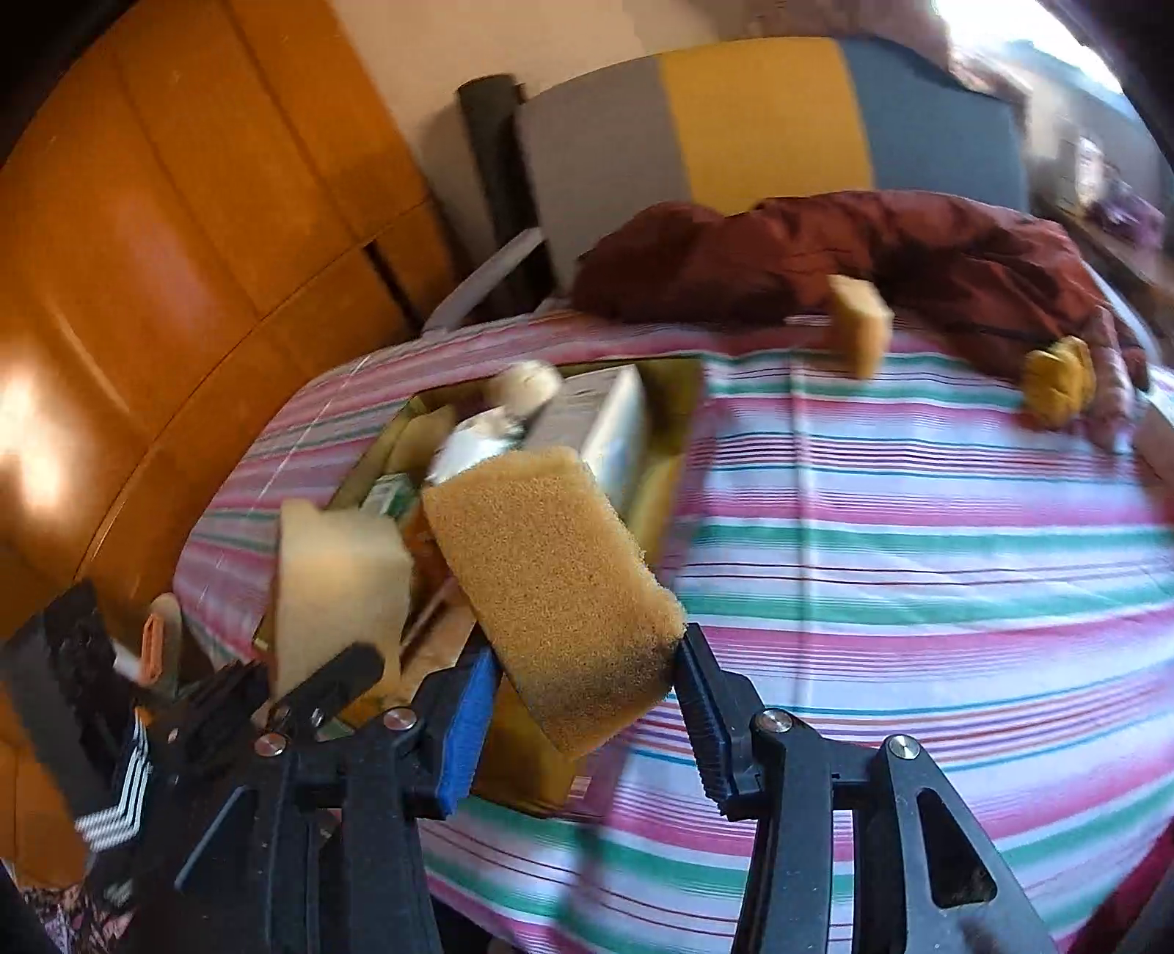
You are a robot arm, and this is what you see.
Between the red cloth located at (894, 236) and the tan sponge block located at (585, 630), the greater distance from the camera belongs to the red cloth.
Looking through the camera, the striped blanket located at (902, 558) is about 8 inches away.
